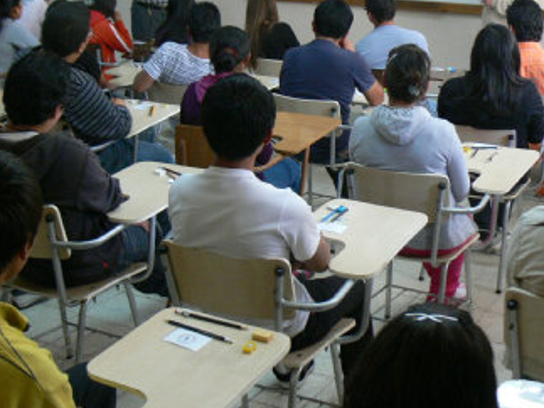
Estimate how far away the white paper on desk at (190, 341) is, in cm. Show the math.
Edges: (168, 333), (205, 345)
Real size ≈ 9.0 cm
Size in the image = √((205 - 168)² + (345 - 333)²) = 39 px
Focal length ≈ 910 px
Distance = focal length × real size / size in the image = 910 × 9.0 / 39 = 210.0 cm
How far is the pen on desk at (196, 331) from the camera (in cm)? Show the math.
Edges: (167, 321), (232, 342)
Real size ≈ 16.0 cm
Size in the image = √((232 - 167)² + (342 - 321)²) = 68 px
Distance = focal length × real size / size in the image = 910 × 16.0 / 68 = 214.1 cm
